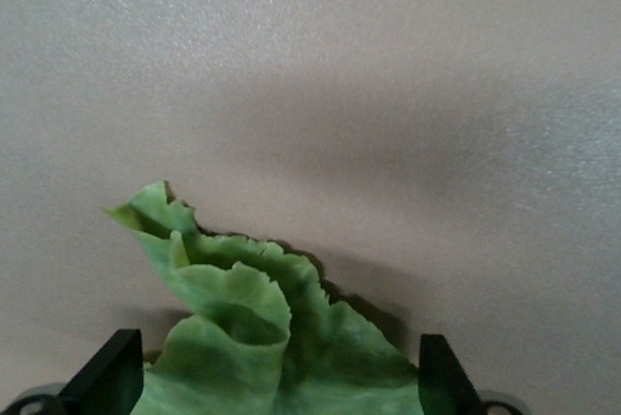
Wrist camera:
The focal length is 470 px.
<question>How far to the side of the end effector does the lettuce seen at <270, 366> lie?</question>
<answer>0.2 centimetres left</answer>
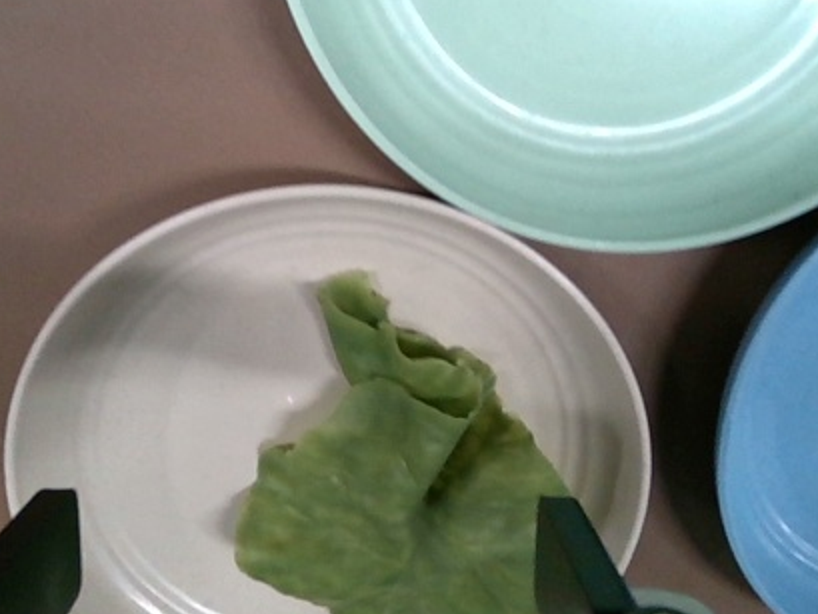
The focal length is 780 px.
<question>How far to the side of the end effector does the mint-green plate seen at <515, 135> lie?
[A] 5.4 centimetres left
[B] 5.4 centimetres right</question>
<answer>B</answer>
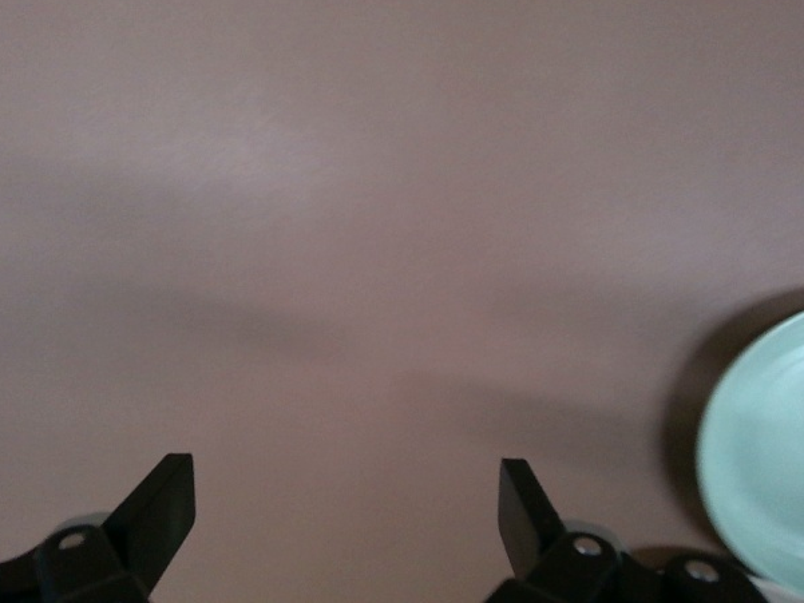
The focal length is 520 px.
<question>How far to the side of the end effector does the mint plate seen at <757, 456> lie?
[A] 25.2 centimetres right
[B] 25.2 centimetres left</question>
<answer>A</answer>
